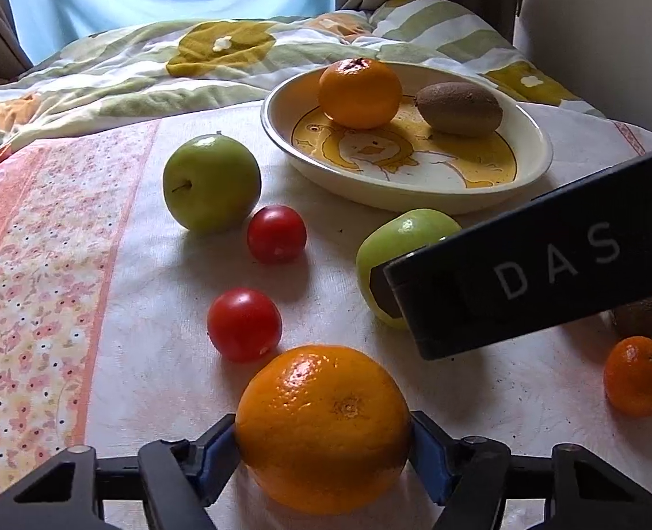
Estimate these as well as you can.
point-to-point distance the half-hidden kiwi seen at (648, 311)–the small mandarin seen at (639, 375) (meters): 0.038
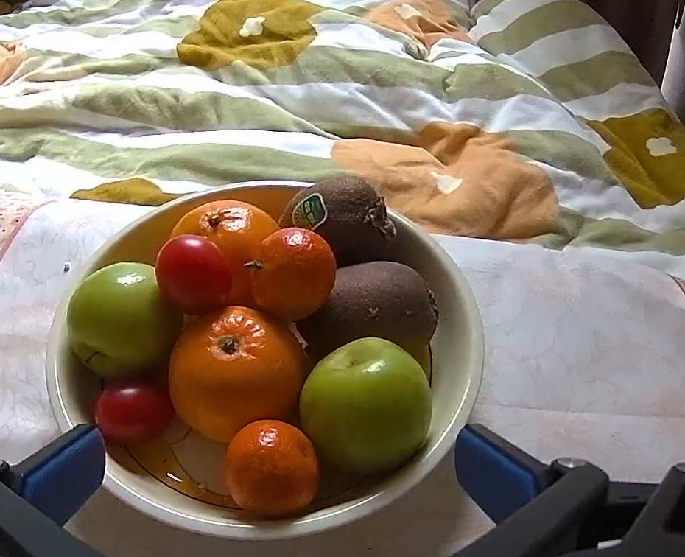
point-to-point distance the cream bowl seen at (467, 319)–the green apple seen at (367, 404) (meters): 0.075
